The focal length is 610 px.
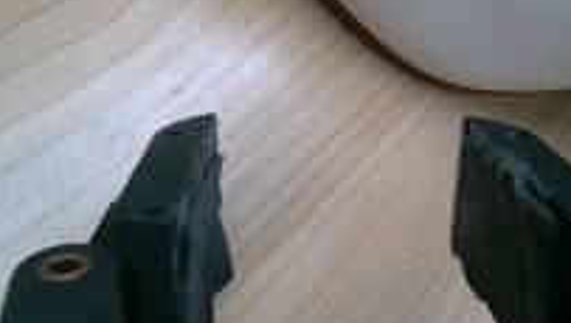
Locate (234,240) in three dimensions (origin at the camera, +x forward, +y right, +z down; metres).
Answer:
(0.129, -0.011, 0.017)

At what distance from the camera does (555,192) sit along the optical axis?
7.4 centimetres

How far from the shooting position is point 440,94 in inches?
6.58

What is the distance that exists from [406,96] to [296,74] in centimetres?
3.1

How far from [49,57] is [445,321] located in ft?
0.349

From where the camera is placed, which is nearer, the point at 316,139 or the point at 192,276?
the point at 192,276

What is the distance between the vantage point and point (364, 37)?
0.542 ft

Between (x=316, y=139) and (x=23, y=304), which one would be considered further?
(x=316, y=139)

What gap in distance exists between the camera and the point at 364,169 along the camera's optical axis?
149mm

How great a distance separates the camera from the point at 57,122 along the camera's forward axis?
0.410ft

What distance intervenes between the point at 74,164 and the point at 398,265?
0.246ft

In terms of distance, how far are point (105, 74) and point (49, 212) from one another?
33 millimetres

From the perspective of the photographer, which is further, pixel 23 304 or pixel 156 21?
pixel 156 21

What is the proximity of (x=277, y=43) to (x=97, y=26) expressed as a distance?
4.4 centimetres

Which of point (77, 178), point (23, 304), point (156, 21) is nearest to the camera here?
point (23, 304)

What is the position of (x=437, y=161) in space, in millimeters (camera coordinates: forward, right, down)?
(158, 39, 0)

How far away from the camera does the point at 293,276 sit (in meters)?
0.131

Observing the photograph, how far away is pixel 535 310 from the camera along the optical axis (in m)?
0.075

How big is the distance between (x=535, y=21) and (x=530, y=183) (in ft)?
0.224

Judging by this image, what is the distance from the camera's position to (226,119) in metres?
0.140

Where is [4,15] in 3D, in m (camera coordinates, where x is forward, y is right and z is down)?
(0.130, -0.061, -0.032)

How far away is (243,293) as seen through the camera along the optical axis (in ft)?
0.412

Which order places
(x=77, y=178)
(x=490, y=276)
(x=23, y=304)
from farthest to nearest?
(x=77, y=178), (x=490, y=276), (x=23, y=304)
